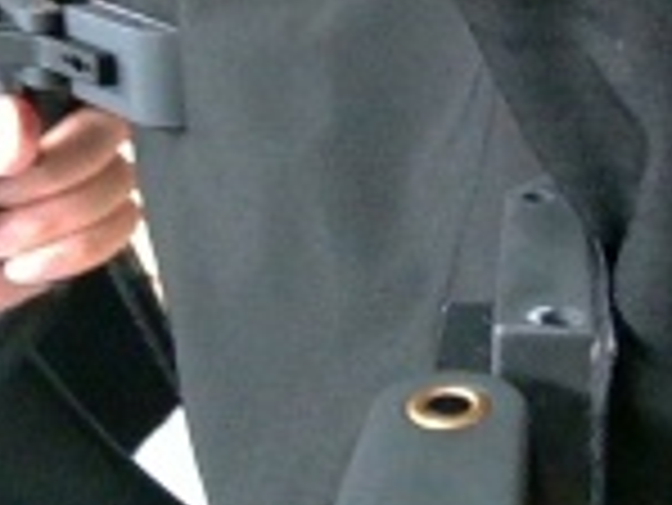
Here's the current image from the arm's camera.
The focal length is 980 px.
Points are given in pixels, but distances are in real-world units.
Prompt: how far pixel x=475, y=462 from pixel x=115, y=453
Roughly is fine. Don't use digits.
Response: five hundred twenty millimetres

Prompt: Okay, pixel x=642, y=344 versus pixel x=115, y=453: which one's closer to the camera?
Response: pixel x=642, y=344

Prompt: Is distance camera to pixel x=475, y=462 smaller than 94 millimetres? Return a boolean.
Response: true

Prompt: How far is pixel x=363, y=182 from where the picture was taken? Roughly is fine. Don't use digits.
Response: one hundred ninety-four millimetres

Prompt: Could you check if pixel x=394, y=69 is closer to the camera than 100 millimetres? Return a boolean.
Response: false

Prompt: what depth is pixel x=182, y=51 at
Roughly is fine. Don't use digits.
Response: two hundred thirty-seven millimetres

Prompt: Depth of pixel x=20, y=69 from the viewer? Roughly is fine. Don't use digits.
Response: two hundred seventy-two millimetres

